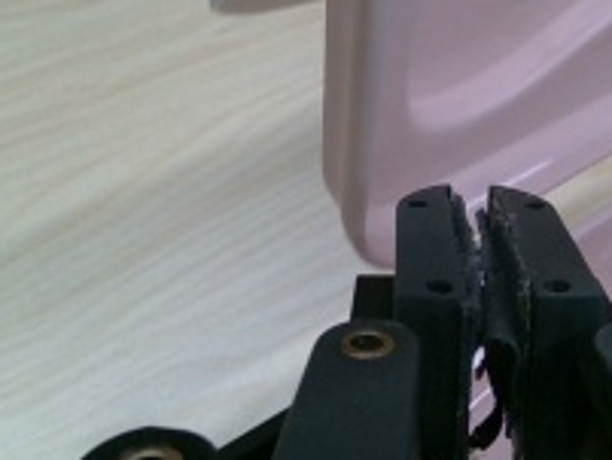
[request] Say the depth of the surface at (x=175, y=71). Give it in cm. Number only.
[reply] 36
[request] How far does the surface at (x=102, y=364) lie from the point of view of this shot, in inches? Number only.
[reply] 10
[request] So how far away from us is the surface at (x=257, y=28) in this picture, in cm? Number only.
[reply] 38
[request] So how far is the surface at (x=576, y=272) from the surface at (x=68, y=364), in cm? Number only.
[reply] 23
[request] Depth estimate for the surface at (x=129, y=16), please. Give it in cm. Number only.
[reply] 38
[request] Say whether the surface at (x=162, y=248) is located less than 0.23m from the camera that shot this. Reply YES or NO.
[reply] NO
